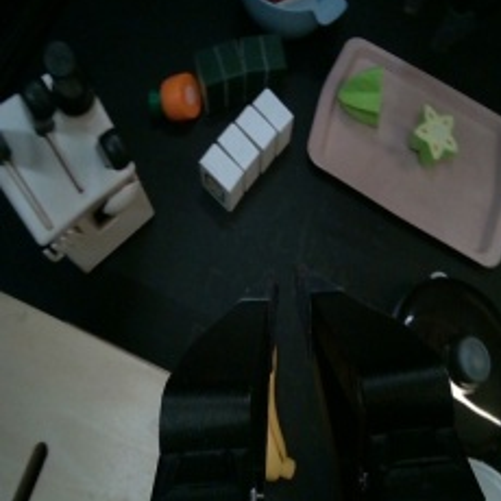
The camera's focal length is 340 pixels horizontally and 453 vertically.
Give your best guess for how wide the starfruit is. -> Around 4.0 cm.
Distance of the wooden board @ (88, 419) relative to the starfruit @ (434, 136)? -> Around 32.8 cm.
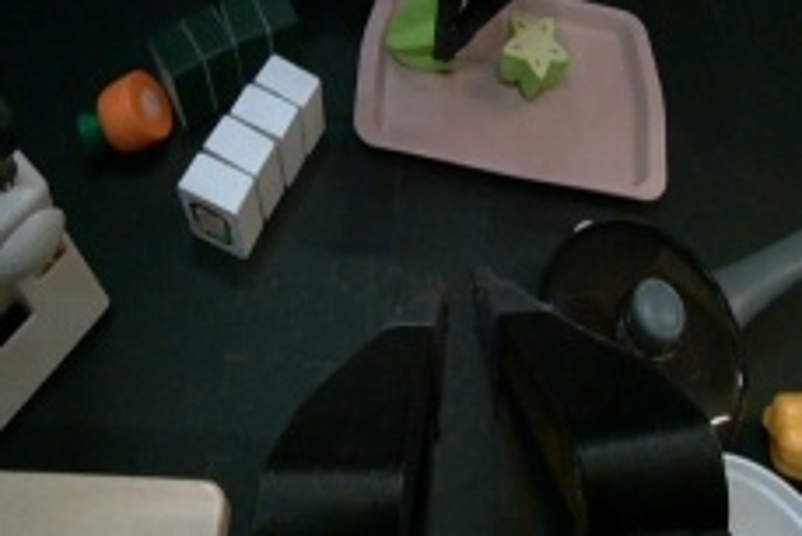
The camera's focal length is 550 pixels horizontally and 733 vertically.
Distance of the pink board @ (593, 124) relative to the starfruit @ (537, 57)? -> Around 5.5 cm.
